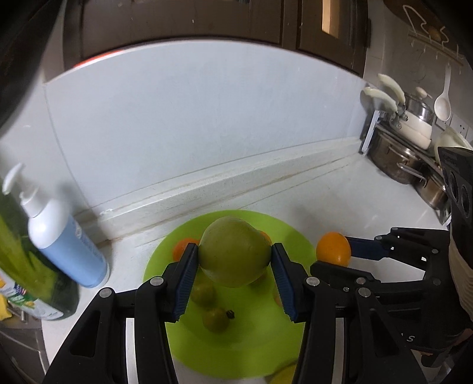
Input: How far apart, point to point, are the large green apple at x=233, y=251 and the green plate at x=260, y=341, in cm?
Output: I'd say 13.4 centimetres.
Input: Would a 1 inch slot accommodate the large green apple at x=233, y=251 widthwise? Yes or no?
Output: No.
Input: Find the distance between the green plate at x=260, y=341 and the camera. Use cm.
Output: Roughly 14.7 centimetres from the viewpoint.
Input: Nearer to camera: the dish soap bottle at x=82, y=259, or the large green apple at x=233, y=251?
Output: The large green apple is nearer the lens.
